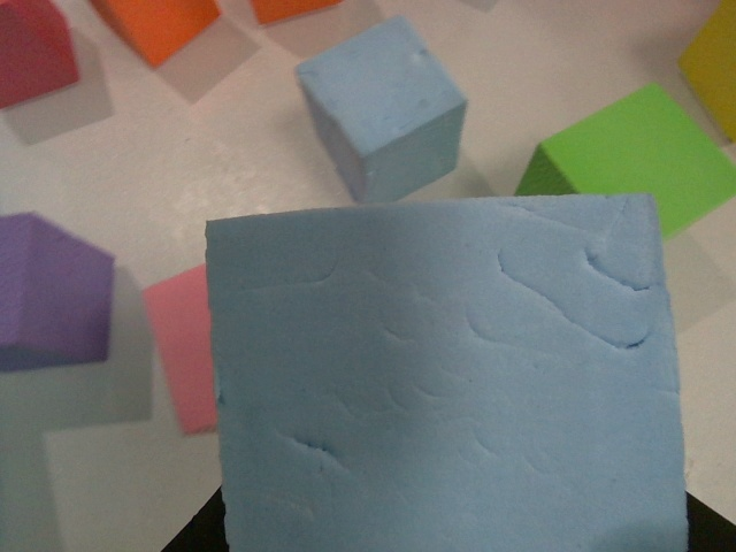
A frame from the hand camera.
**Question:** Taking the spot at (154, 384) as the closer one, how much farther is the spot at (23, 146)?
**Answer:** 5.1 cm

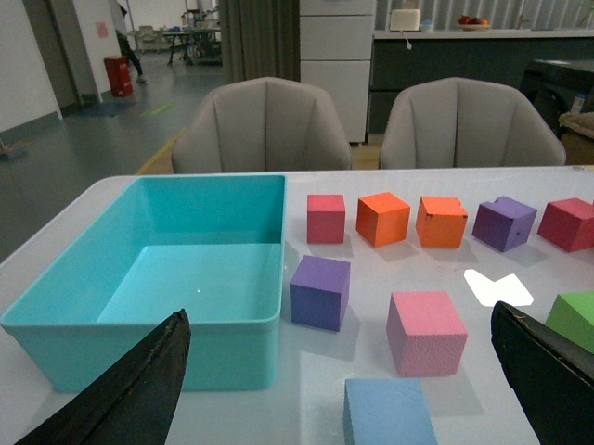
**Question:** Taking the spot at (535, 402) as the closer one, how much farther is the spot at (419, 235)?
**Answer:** 50.1 cm

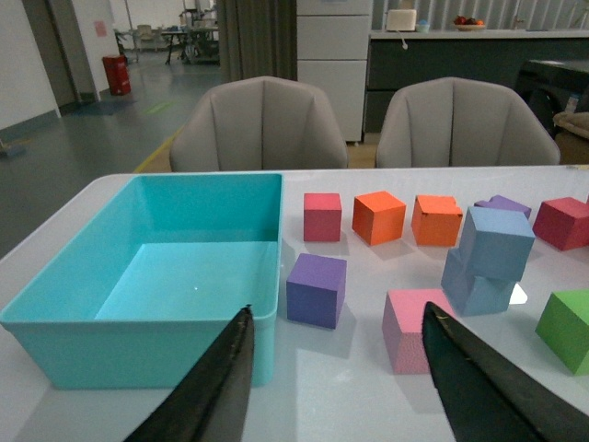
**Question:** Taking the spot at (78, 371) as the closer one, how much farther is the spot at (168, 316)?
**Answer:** 11.0 cm

